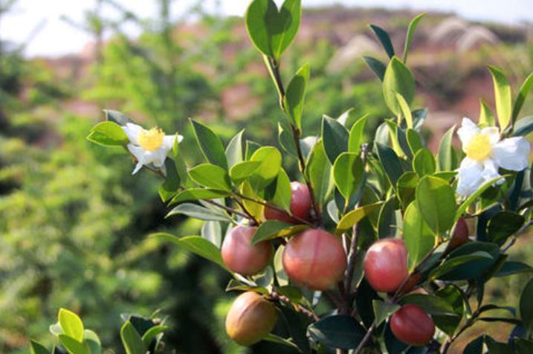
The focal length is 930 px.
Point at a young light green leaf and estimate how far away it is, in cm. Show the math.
Position in the image: (416, 236)
Endpoints: (413, 202), (414, 268)
Size in pixels = √((414 - 413)² + (268 - 202)²) = 66 px
True size ≈ 4.0 cm
Distance = focal length × true size / size in pixels = 930 × 4.0 / 66 = 56.4 cm
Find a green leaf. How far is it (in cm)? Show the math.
Position in the image: (195, 246)
Endpoints: (152, 233), (221, 256)
Size in pixels = √((221 - 152)² + (256 - 233)²) = 73 px
True size ≈ 5.0 cm
Distance = focal length × true size / size in pixels = 930 × 5.0 / 73 = 63.7 cm
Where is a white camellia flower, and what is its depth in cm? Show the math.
Position in the image: (488, 155)
Endpoints: (457, 169), (524, 138)
Size in pixels = √((524 - 457)² + (169 - 138)²) = 74 px
True size ≈ 4.6 cm
Distance = focal length × true size / size in pixels = 930 × 4.6 / 74 = 57.8 cm
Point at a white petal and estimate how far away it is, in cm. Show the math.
Position in the image: (469, 177)
Endpoints: (464, 195), (473, 160)
Size in pixels = √((473 - 464)² + (195 - 160)²) = 36 px
True size ≈ 2.2 cm
Distance = focal length × true size / size in pixels = 930 × 2.2 / 36 = 56.8 cm
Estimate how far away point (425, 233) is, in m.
0.560
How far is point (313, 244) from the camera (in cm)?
56.2
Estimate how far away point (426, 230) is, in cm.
56.0
